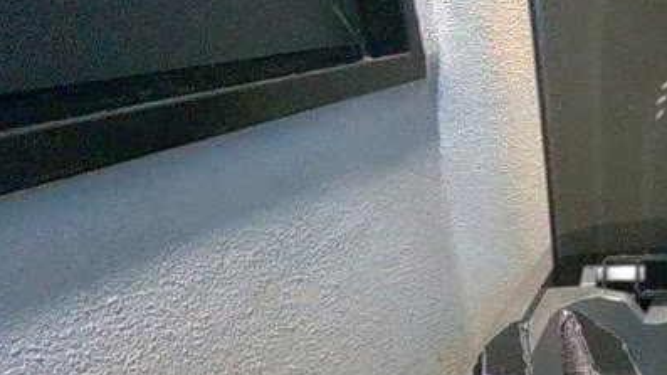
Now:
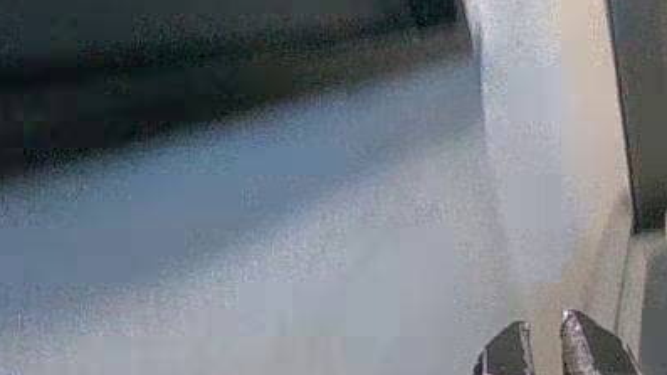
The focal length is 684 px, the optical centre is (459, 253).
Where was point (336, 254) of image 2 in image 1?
[233, 290]
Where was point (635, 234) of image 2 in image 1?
[551, 288]
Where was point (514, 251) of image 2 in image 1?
[465, 275]
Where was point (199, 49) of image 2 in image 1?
[86, 88]
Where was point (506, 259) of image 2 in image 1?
[454, 284]
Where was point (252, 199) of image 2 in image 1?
[130, 240]
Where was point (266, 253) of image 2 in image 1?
[141, 294]
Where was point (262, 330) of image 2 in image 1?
[128, 372]
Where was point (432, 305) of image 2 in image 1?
[352, 335]
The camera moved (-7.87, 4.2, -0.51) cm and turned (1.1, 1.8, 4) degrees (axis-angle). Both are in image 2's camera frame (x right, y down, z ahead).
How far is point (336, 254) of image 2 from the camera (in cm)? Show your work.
In image 1: (233, 290)
Lens distortion: small
Without the rotation = (233, 290) rotated by (-1.1, -1.8, -4) degrees = (212, 320)
Parallax in x = 212 − 336 = -124 px
Pixels from centre = 212 − 459 = -247 px
Depth = (focal length × move right − pixels from centre × move ahead) ÷ parallax = (684 × (-7.87) − (-247) × (-0.51)) ÷ (-124) = (-5383.08 − 125.97) ÷ (-124) = -5509.05 ÷ (-124) = 44.4 cm
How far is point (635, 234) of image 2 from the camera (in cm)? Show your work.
In image 1: (551, 288)
Lens distortion: small
Without the rotation = (551, 288) rotated by (-1.1, -1.8, -4) degrees = (532, 295)
Parallax in x = 532 − 635 = -103 px
Pixels from centre = 532 − 459 = 73 px
Depth = (focal length × move right − pixels from centre × move ahead) ÷ parallax = (684 × (-7.87) − 73 × (-0.51)) ÷ (-103) = (-5383.08 − (-37.23)) ÷ (-103) = -5345.85 ÷ (-103) = 51.9 cm
